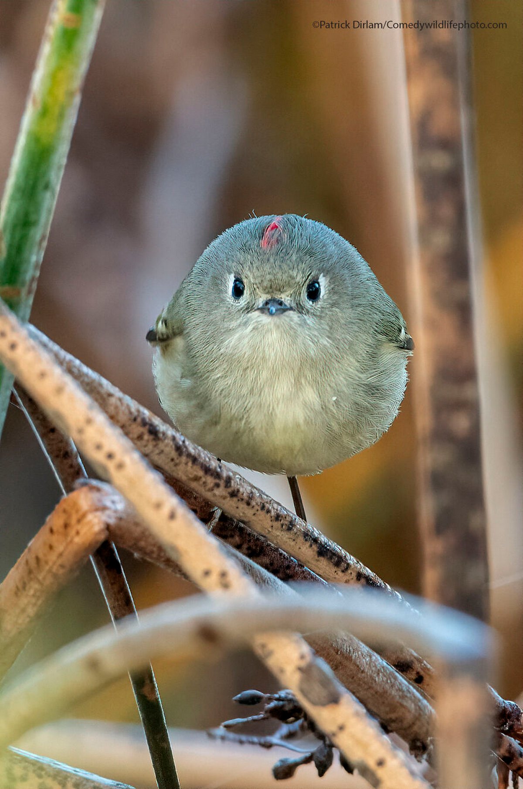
> Hey, how wide's the bird at (281, 348) in cm?
5.6 cm
